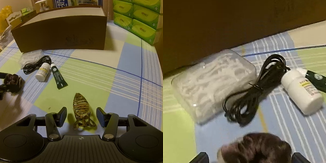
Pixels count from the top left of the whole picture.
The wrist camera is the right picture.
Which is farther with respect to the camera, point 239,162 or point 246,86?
point 246,86

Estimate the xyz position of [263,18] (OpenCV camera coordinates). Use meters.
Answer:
(0.026, -0.088, 0.269)

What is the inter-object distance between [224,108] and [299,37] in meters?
0.174

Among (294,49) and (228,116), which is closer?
(228,116)

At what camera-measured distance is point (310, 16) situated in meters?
0.308

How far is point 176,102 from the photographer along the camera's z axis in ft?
0.725

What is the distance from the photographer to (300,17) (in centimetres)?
30.0

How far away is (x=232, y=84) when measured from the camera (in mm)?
210

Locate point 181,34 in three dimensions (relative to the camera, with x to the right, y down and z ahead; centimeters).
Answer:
(-7.4, -5.6, 22.6)

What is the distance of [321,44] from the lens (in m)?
0.285

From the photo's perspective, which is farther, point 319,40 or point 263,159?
point 319,40

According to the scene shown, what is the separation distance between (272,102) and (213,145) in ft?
0.259

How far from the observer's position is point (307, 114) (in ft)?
0.642

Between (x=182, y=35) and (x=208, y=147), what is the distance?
13.1 centimetres

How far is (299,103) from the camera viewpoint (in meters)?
0.193

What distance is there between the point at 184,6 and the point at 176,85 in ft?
0.287

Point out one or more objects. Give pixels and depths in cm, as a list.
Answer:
- brown box [214, 13]: 22.9 cm

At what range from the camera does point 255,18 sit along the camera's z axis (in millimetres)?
264
